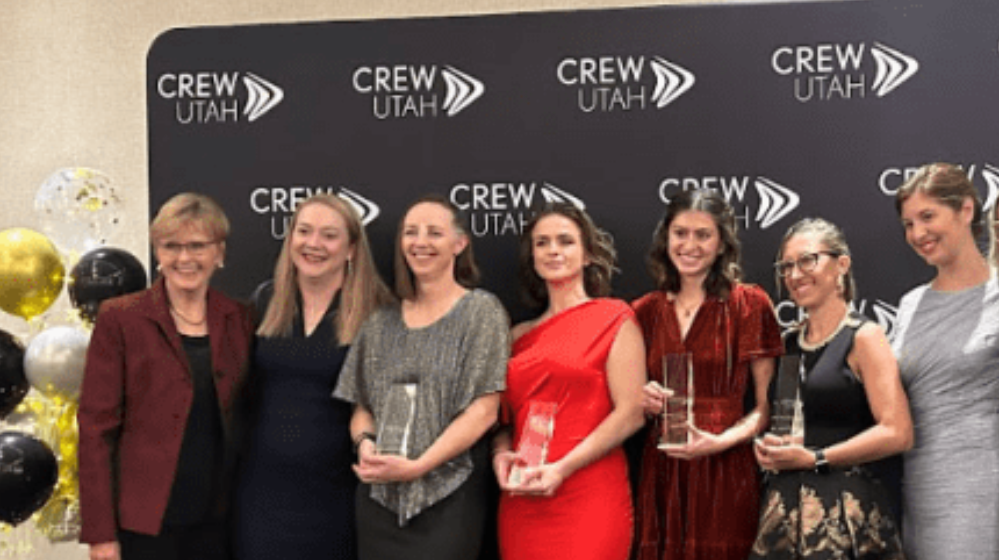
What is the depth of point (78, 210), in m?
4.039
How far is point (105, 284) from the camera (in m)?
3.875
